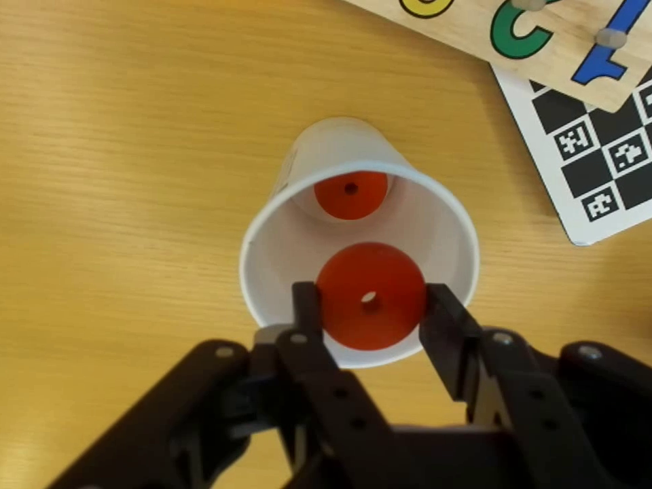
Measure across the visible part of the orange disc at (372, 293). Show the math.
Actual size ~ 3.6 cm
Edges: (364, 242), (381, 348)
Size in the image = sqrt((381 - 364)**2 + (348 - 242)**2) = 107 px
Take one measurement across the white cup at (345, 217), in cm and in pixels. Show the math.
Actual size ~ 7.2 cm
Edges: (249, 227), (461, 205)
Size in the image = sqrt((461 - 249)**2 + (227 - 205)**2) = 213 px
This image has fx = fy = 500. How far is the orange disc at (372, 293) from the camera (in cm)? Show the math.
Distance = focal length * actual size / size in the image = 500 * 3.6 / 107 = 16.8 cm
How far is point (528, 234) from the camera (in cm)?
29.3
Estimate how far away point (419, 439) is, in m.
0.093
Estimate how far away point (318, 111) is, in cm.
26.1
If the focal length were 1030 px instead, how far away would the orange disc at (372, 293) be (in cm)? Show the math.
Distance = focal length * actual size / size in the image = 1030 * 3.6 / 107 = 34.7 cm
